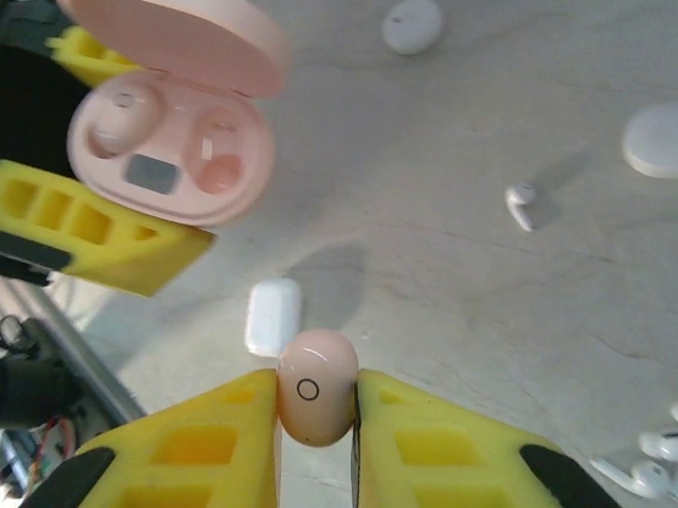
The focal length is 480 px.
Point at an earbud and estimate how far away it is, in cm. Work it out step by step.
Location: (519, 195)
Opposite edges: (521, 183), (521, 226)
Span in the image = 226 − 183 = 43 px
Actual span ≈ 2.8 cm
Depth = focal length × actual span ÷ span in the image = 480 × 2.8 ÷ 43 = 31.3 cm
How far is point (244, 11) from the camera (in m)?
0.104
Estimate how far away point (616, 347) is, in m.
0.265
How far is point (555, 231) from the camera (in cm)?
30.1
